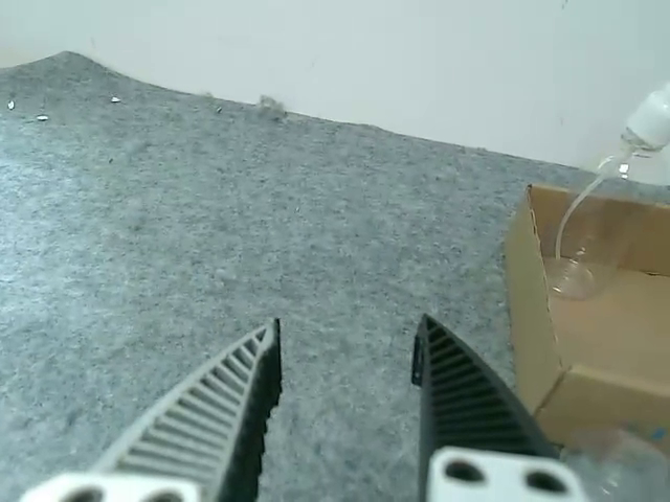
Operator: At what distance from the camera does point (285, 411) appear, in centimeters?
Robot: 23.0 centimeters or so.
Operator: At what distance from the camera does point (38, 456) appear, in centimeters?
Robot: 20.6 centimeters or so.
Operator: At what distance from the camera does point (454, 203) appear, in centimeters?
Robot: 38.4 centimeters or so.
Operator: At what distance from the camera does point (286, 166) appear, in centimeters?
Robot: 41.0 centimeters or so.
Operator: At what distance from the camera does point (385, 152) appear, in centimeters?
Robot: 44.2 centimeters or so.
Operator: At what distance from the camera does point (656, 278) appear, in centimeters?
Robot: 32.4 centimeters or so.
